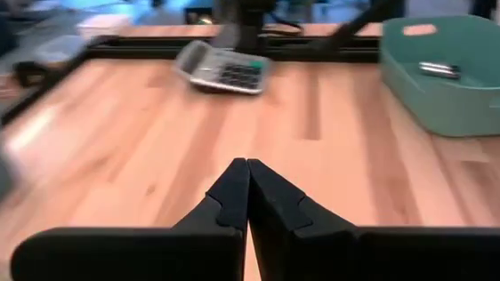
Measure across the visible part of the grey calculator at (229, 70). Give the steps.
Actual size: about 15.3 cm
Opposite edges: (177, 57), (264, 80)
Size in pixels = sqrt((264 - 177)^2 + (80 - 57)^2) = 90 px
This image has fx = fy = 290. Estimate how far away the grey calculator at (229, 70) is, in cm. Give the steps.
Distance from the camera = focal length * actual size / size in pixels = 290 * 15.3 / 90 = 49.3 cm
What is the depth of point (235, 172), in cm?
9.1
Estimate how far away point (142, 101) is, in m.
0.486
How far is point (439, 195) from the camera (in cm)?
28.9
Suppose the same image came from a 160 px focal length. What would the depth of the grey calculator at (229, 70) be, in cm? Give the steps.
Distance from the camera = focal length * actual size / size in pixels = 160 * 15.3 / 90 = 27.2 cm
